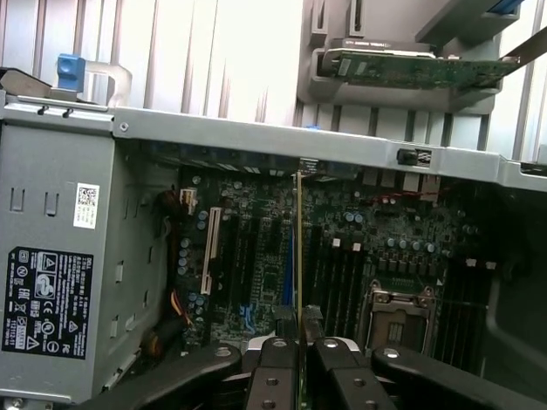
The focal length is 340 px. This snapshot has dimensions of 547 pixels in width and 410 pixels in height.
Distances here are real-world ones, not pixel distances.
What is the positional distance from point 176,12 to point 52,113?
0.712ft

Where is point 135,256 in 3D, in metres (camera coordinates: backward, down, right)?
(-0.256, 0.038, -0.103)

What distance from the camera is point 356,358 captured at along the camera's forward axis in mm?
101

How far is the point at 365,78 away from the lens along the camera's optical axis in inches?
12.69

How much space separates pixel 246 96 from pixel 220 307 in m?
0.22

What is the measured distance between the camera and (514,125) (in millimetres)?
366

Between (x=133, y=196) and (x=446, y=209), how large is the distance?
0.30 meters

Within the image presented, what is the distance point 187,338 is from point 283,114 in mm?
253

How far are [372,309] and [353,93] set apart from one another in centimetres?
22.1

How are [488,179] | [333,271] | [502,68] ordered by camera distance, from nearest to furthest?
[488,179], [502,68], [333,271]

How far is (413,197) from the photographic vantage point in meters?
0.35

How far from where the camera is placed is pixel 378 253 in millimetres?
351

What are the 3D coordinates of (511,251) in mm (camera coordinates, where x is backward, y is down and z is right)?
(-332, 46, 234)

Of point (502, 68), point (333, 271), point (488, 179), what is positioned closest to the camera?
point (488, 179)

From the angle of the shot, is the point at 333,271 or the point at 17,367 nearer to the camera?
the point at 17,367

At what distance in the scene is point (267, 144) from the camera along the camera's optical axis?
0.20 m

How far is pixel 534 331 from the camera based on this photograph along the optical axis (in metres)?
0.30

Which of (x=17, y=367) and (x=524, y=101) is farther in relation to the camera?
(x=524, y=101)

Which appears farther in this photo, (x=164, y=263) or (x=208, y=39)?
(x=208, y=39)

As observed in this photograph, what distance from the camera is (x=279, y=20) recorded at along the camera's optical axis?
353 millimetres

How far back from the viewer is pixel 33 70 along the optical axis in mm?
350

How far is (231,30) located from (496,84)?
26.0 centimetres

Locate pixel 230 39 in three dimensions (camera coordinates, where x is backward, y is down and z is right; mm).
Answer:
(-354, -170, -44)
